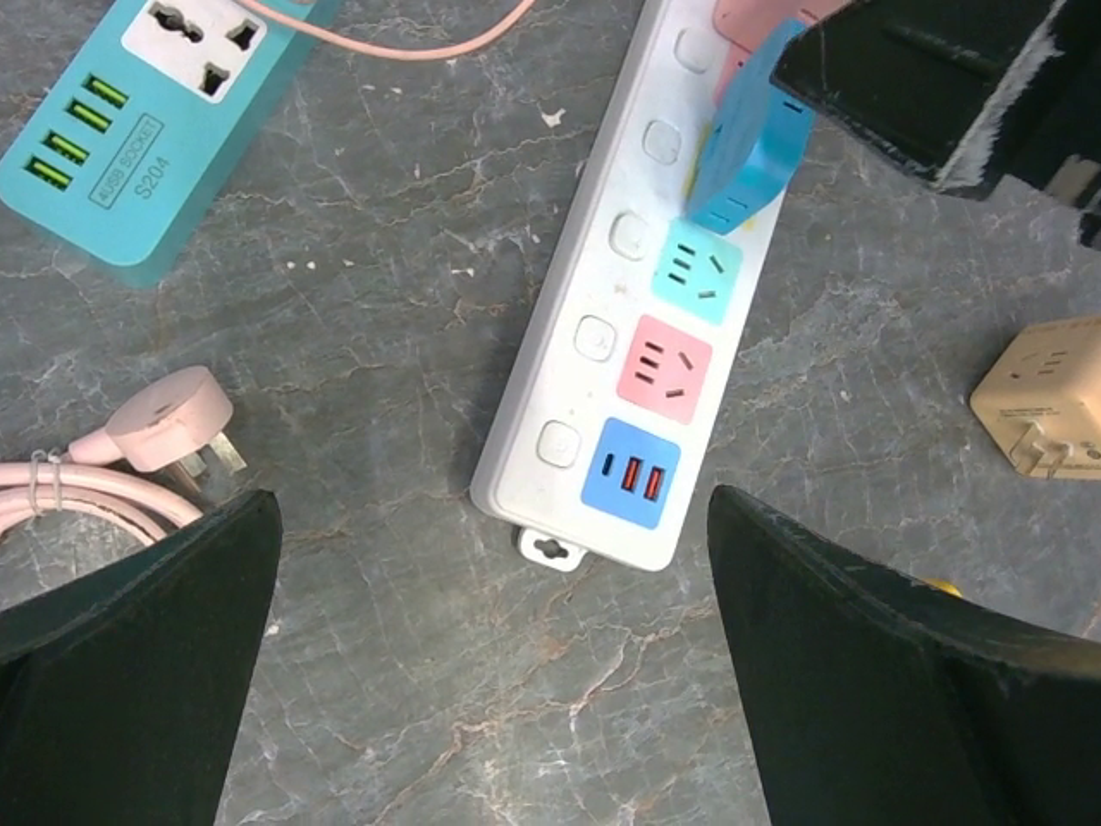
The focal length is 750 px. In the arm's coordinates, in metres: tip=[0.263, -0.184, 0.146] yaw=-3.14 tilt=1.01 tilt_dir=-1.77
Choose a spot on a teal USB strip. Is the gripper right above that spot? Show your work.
Teal USB strip: at (155, 121)
Spot straight below the gripper: (382, 497)
Error right in the picture ~ -0.079 m
Error up in the picture ~ 0.118 m
Picture right, in the arm's axes = (cos(yaw), sin(yaw)) = (cos(-3.14), sin(-3.14)) = (-1.000, -0.002)
Picture up, in the arm's axes = (-sin(yaw), cos(yaw)) = (0.002, -1.000)
Move = error right * picture right + error up * picture up = -0.079 * (-1.000, -0.002) + 0.118 * (0.002, -1.000) = (0.079, -0.118) m
Target = tip + move = (0.263, -0.184) + (0.079, -0.118) = (0.342, -0.302) m
Length of the move = sqrt(0.079**2 + (-0.118)**2) = 0.142 m
Lined up (within 0.02 m)? 0.142 >= 0.02, so no
